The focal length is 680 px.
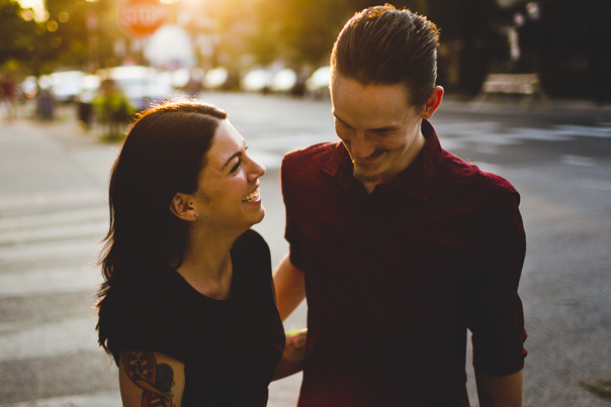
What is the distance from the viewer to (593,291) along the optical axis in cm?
565

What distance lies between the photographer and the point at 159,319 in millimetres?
1683

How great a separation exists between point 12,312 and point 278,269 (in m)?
3.71

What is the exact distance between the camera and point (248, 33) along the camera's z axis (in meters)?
68.6

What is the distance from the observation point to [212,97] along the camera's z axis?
55.7 metres

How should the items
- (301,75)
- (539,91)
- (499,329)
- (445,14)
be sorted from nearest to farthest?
(499,329) → (539,91) → (445,14) → (301,75)

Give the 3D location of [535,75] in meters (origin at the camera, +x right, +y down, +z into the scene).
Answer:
(9.34, -5.24, 28.32)

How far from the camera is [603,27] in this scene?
23.2 meters

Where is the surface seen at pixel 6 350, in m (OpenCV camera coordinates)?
(-2.02, 1.00, 4.50)

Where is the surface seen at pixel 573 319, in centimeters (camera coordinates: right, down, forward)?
(192, 84, 507)

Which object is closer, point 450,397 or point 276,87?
point 450,397

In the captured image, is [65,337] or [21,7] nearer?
[65,337]

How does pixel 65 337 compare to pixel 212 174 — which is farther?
pixel 65 337

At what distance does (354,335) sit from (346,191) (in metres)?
0.38

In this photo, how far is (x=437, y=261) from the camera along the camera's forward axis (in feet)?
5.54

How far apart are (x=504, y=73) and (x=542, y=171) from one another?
78.6 feet

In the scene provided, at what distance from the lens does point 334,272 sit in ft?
5.87

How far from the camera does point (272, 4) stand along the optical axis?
4636 centimetres

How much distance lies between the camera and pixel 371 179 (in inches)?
68.8

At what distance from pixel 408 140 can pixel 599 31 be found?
26494 mm

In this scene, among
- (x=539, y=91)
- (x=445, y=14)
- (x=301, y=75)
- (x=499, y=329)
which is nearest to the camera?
(x=499, y=329)

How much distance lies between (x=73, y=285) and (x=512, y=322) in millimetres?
4942

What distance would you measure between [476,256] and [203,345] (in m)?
0.72
